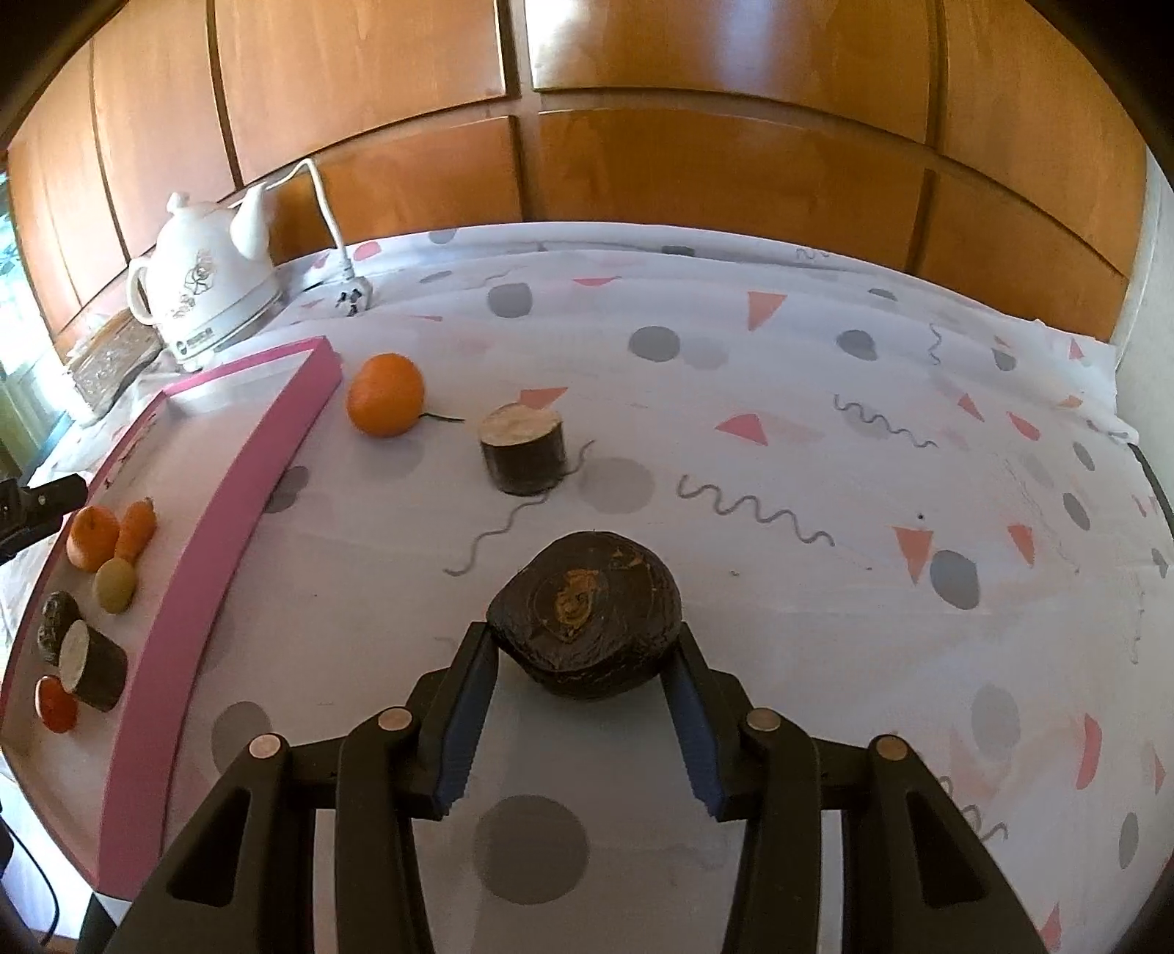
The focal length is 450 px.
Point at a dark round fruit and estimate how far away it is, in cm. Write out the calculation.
Position in the image: (588, 617)
Edges: (532, 677), (655, 555)
Span in the image = √((655 − 532)² + (677 − 555)²) = 173 px
Real span ≈ 4.4 cm
Depth = focal length × real span ÷ span in the image = 450 × 4.4 ÷ 173 = 11.4 cm
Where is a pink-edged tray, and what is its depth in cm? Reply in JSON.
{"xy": [210, 448], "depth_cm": 21.5}
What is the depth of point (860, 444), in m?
0.19
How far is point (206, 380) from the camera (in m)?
0.24
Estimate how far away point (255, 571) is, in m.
0.15
